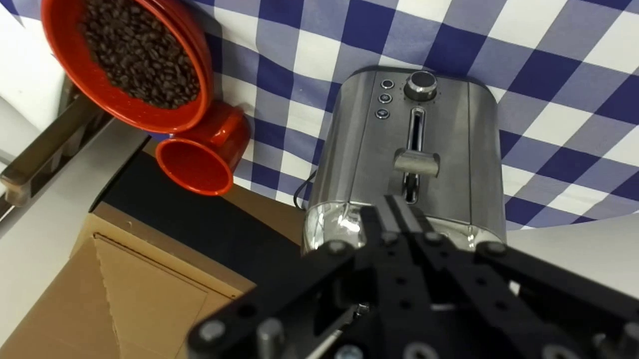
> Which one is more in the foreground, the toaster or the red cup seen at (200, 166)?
the toaster
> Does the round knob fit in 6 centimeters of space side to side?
yes
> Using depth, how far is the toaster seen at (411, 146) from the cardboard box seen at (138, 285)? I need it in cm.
73.2 centimeters
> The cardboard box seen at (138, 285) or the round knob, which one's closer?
the round knob
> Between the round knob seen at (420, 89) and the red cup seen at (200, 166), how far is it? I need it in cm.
28.2 centimeters
